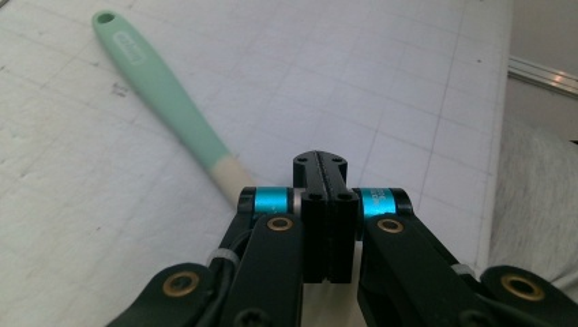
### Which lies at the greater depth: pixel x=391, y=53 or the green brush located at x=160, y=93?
I think pixel x=391, y=53.

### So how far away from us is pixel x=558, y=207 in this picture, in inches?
7.8 in or so.

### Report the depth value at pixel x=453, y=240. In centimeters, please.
I'd say 10.7 cm.

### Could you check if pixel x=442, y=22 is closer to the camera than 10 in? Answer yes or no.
yes

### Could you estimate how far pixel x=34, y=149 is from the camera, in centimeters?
11.7 cm or so.

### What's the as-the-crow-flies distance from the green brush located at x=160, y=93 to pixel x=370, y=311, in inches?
It's about 4.6 in.

